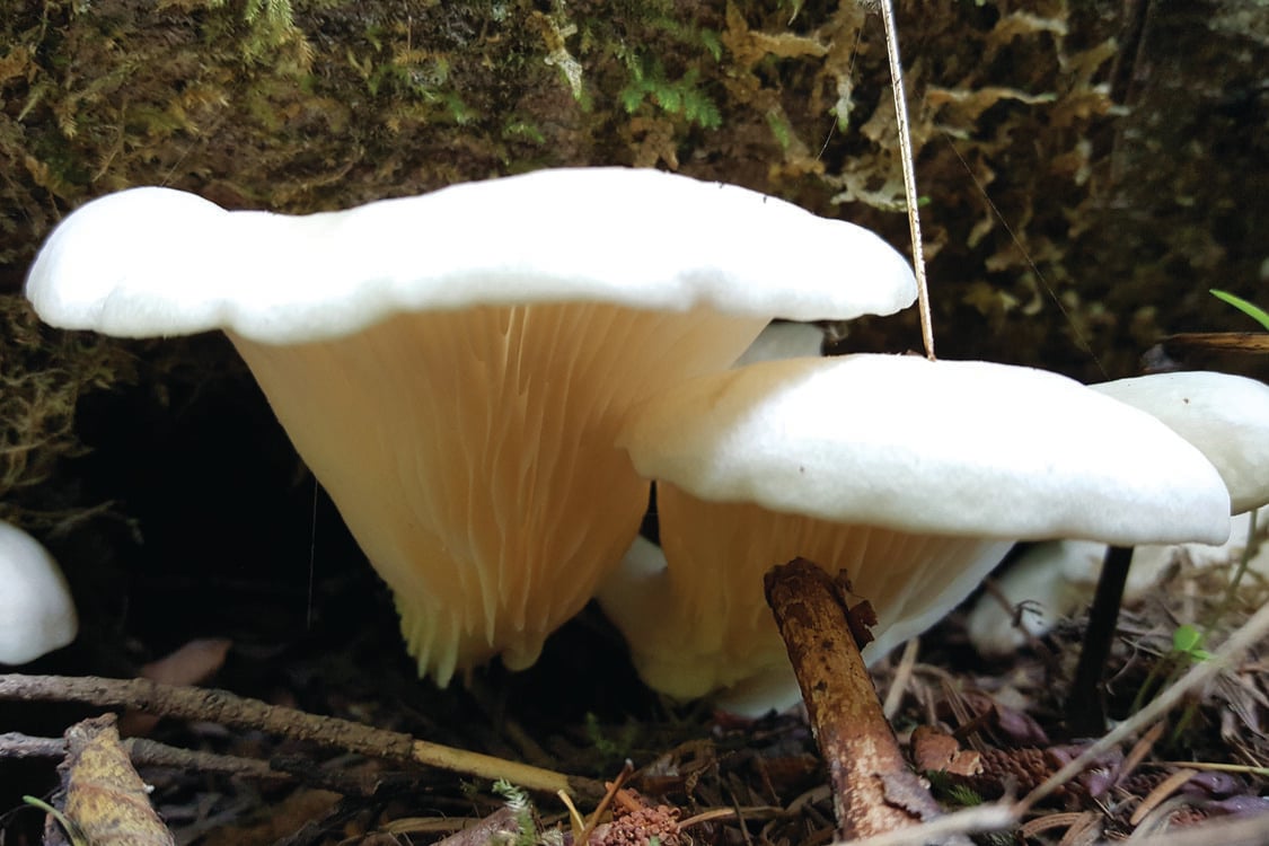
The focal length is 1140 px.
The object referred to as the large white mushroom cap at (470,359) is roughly 9.5 cm long.
